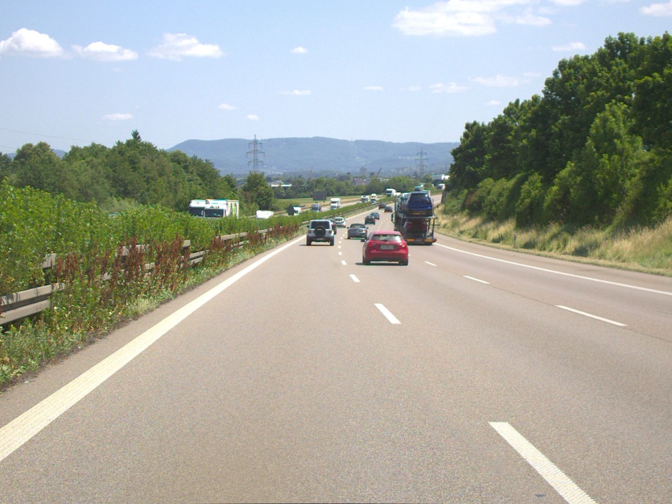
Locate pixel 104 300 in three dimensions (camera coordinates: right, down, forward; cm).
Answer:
(-319, 66, 1975)

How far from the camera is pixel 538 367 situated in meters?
16.0

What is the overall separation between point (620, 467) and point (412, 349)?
9.04 meters

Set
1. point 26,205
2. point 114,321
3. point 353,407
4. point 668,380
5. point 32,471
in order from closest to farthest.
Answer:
point 32,471 < point 353,407 < point 668,380 < point 26,205 < point 114,321

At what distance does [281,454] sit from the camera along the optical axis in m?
9.70

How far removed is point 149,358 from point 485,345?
476 cm

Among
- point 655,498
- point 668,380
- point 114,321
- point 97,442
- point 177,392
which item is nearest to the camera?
point 655,498

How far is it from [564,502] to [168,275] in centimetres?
2064

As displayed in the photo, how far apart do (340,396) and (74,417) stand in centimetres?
272

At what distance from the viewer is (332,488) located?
8.44 m

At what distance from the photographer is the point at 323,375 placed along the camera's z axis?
14.9 meters

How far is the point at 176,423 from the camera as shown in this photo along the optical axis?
36.6 feet

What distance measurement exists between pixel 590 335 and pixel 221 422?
1071 cm

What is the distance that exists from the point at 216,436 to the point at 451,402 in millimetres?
2970

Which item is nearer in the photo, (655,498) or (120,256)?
(655,498)

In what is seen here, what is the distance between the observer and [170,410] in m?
11.9

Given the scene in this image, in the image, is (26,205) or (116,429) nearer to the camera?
(116,429)

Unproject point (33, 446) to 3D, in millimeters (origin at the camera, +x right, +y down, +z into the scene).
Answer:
(-2089, 1336, 9914)

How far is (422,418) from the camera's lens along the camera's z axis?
11.7 m

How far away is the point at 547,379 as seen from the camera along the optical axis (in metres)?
14.9

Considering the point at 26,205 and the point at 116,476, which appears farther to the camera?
the point at 26,205

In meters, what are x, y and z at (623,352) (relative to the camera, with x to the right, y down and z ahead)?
(3.61, 1.26, 18.19)

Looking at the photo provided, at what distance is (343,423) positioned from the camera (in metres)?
11.3
